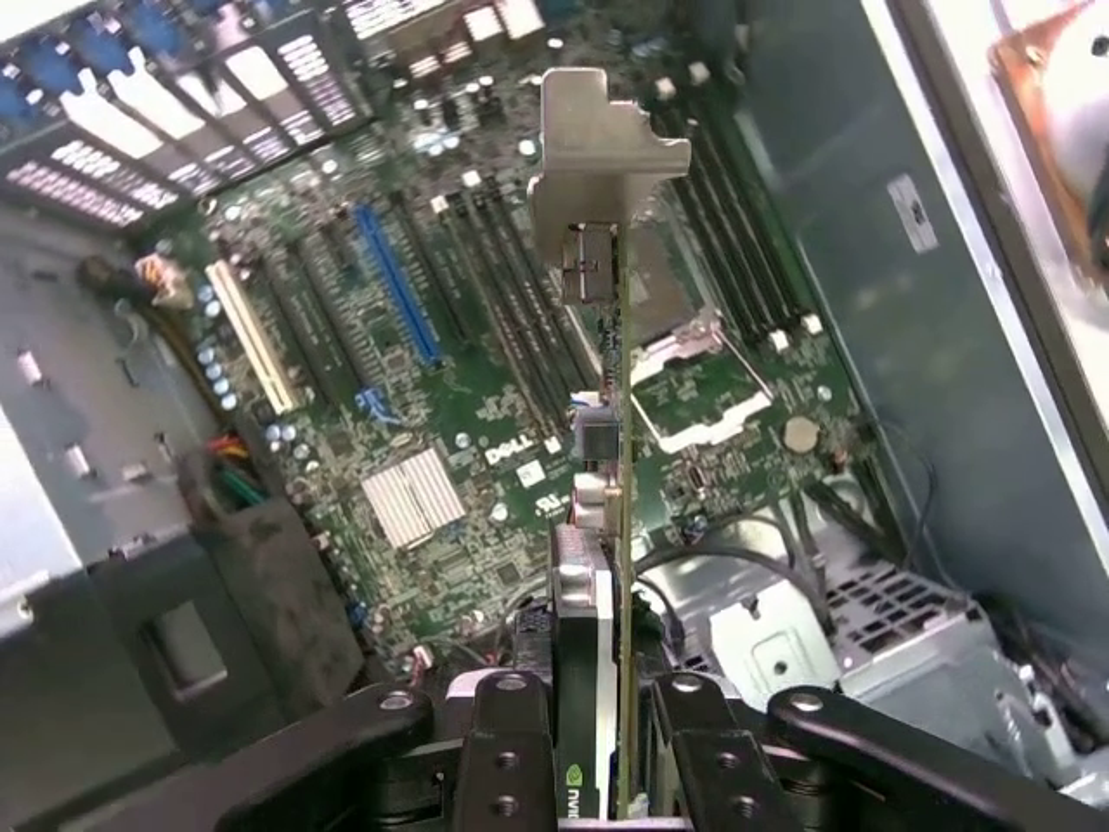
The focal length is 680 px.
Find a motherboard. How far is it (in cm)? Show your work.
Pixel: (378, 319)
Endpoints: (245, 420), (760, 184)
Apparent span = sqrt((760 - 245)^2 + (420 - 184)^2) = 566 px
Physical span: about 31.2 cm
Distance = focal length * physical span / apparent span = 680 * 31.2 / 566 = 37.5 cm
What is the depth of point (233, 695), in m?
0.251
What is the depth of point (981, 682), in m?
0.285
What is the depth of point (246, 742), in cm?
25.0
